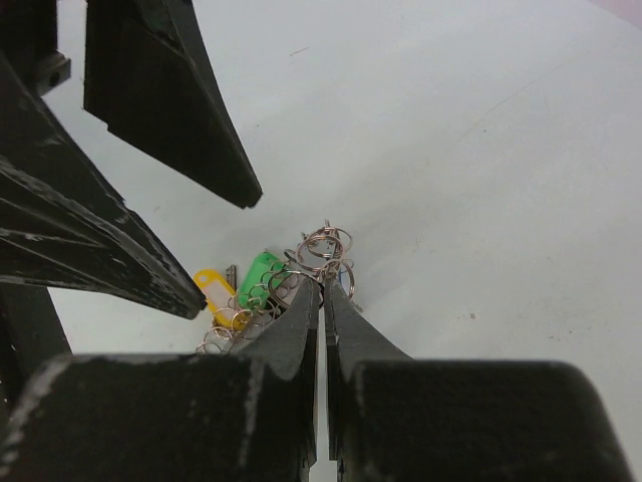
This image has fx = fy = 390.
> Estimate the camera's range to the green tag located at (263, 273). Round it.
about 28 cm
> Estimate the camera's range to the surface at (541, 248). Round it.
about 32 cm
> Estimate the camera's range to the surface at (86, 235). Round it.
about 11 cm
> Estimate the camera's range to the surface at (440, 322). Round it.
about 29 cm
> Estimate the camera's range to the surface at (480, 77). Round it.
about 43 cm
